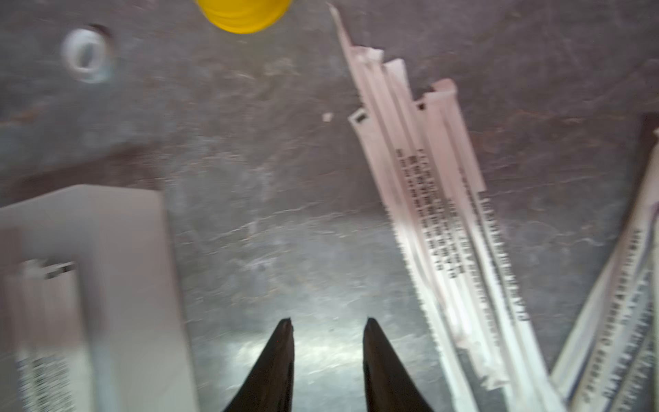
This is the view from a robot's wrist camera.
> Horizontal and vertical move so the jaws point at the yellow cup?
7.3 cm to the left and 13.1 cm up, roughly.
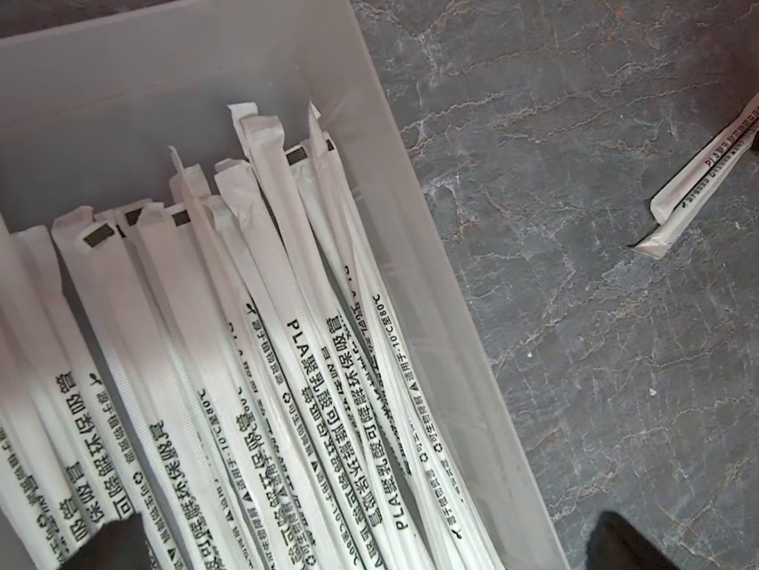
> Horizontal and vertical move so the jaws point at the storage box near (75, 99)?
11.1 cm to the left and 5.2 cm up, roughly.
